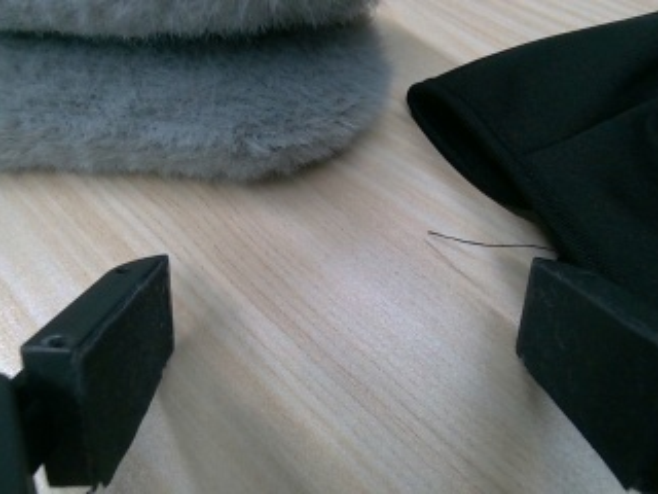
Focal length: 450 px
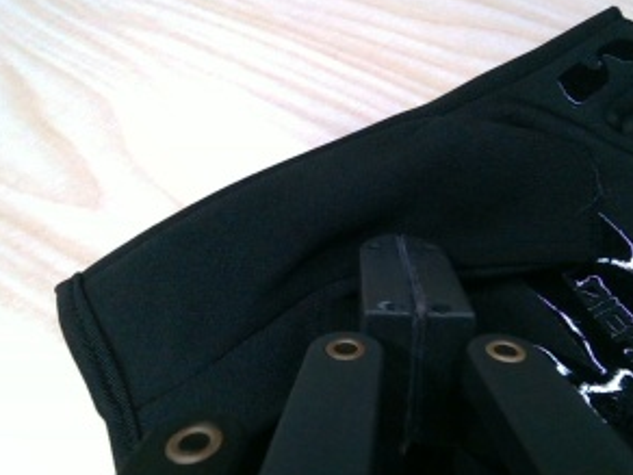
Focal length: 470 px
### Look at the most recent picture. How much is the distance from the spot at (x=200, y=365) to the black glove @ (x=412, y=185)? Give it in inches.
2.3

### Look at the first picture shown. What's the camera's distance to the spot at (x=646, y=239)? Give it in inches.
4.3

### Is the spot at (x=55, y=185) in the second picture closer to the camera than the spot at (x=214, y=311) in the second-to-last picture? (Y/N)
N

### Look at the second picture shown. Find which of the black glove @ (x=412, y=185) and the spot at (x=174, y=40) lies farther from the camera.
spot at (x=174, y=40)

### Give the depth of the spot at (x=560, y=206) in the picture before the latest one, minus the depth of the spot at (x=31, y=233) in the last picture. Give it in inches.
-1.1

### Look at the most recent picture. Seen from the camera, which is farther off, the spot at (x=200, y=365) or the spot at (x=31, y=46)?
spot at (x=31, y=46)

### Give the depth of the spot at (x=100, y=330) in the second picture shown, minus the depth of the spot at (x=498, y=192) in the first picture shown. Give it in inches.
-1.1

